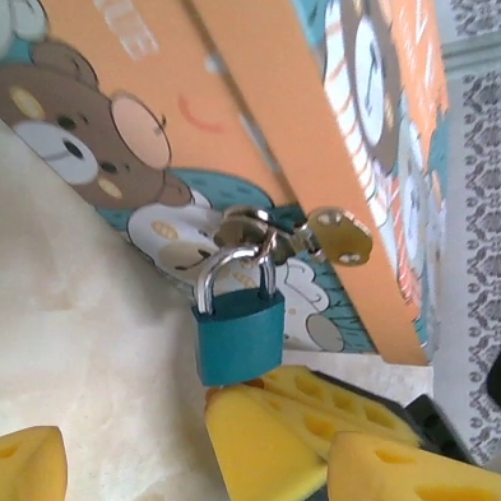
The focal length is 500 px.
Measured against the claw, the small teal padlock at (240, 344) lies right.
